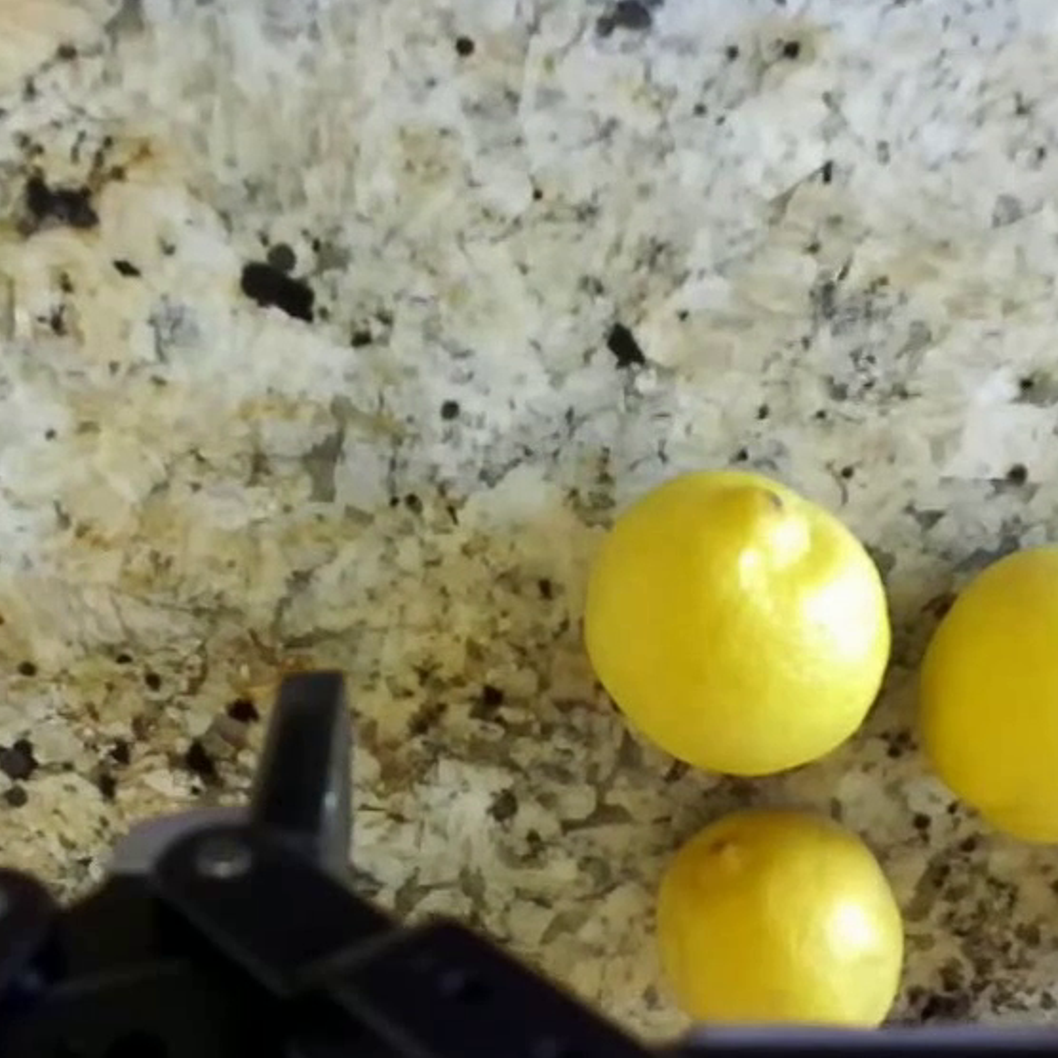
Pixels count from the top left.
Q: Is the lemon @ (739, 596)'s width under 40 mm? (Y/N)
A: N
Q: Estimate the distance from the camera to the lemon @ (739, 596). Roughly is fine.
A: It's about 279 mm away.
